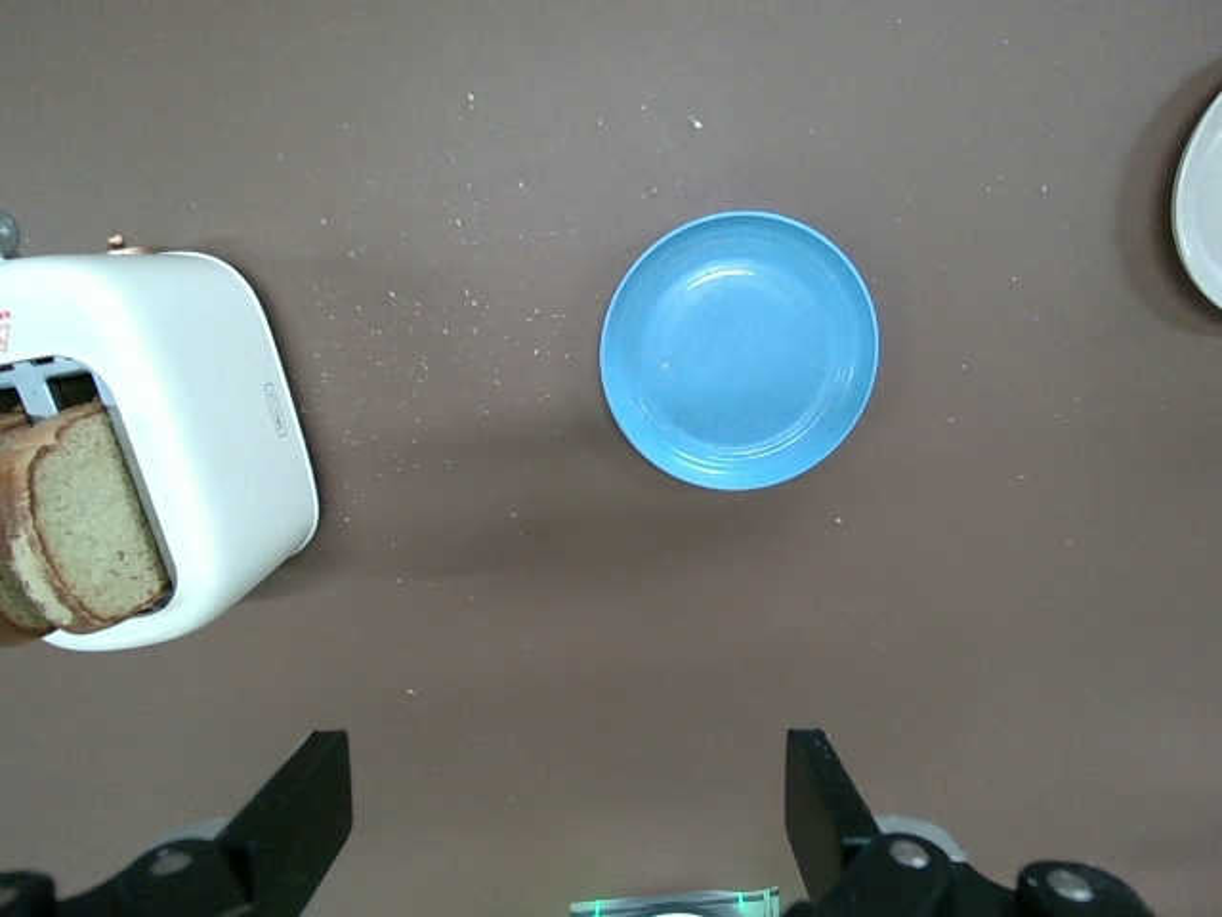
**is a 40 cm opening between the fingers too small for the blue plate at (739, 329)? Return a boolean.**
False

**The bread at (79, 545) is the target. Which way does the blue plate at (739, 329) have to move in the image to reach it, right or left?**
Left

**right or left: where does the blue plate at (739, 329) have to go to get to the toaster?**
Left

**If the gripper picked up the bread, would it bring it closer to the camera or farther from the camera to place it at the blue plate at (739, 329)?**
Farther

**To reach the bread, which vertical direction in the picture must the blue plate at (739, 329) travel?**
Down

